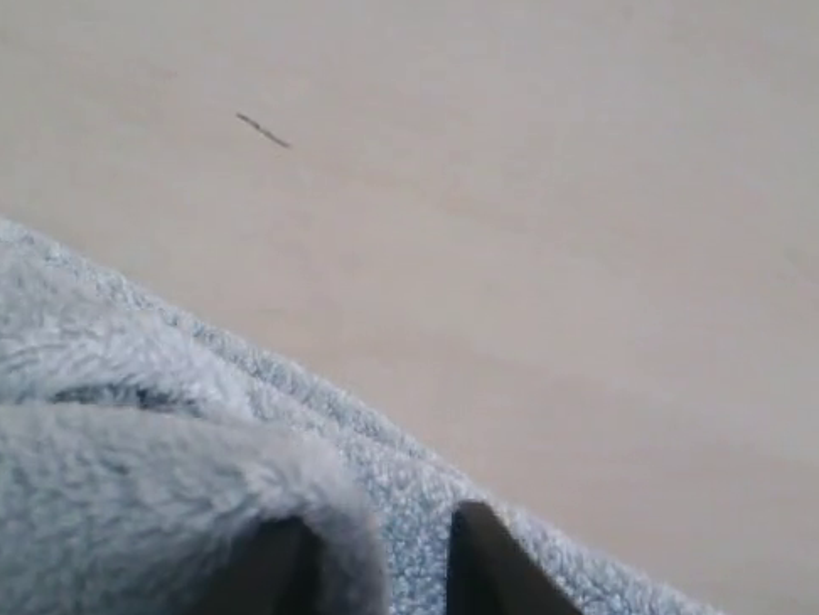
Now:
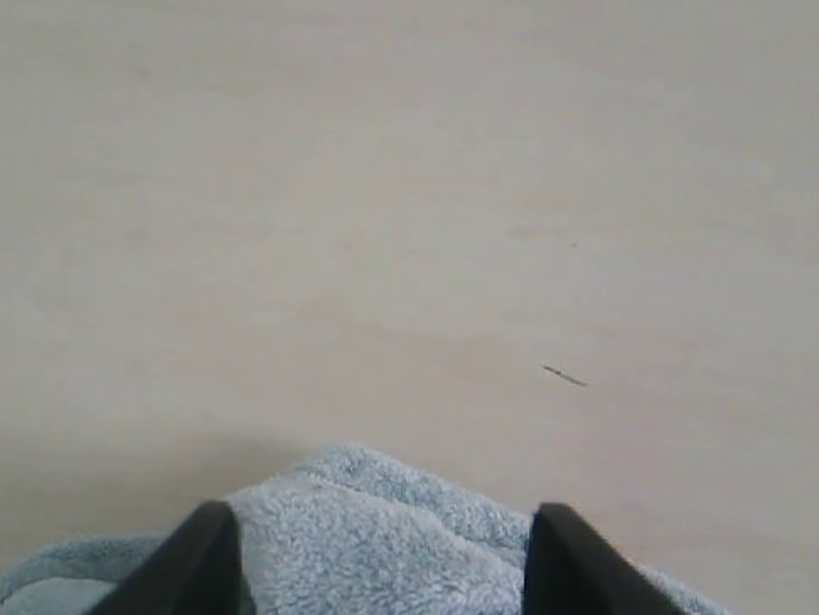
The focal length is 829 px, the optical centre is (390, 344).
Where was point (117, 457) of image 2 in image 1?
out of view
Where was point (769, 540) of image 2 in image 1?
[459, 360]
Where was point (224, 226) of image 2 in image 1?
out of view
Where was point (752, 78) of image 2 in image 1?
out of view
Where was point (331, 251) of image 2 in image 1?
out of view
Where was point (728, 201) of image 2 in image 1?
out of view
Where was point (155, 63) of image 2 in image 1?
out of view
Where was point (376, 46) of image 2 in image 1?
out of view
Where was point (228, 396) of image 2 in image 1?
out of view
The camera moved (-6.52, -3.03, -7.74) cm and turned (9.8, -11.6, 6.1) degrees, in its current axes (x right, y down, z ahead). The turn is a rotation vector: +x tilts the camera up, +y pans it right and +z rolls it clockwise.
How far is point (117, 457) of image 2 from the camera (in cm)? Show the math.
Same point in image 1: out of view, so can't triangulate
Depth ≈ 32.9 cm
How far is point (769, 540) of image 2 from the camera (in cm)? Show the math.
Same point in image 1: (459, 360)
Lens distortion: small
With the camera's turn undone = (459, 360) rotated by (-9.8, 11.6, -6.1) degrees = (646, 490)
Shift in x = 646 - 769 = -123 px
Pixels from centre = 646 - 390 = 256 px
Depth = (focal length * move right - pixels from centre * move ahead) / shift = (829 * (-6.52) - 256 * (-7.74)) / (-123) = (-5405.08 - (-1981.44)) / (-123) = -3423.64 / (-123) = 27.8 cm
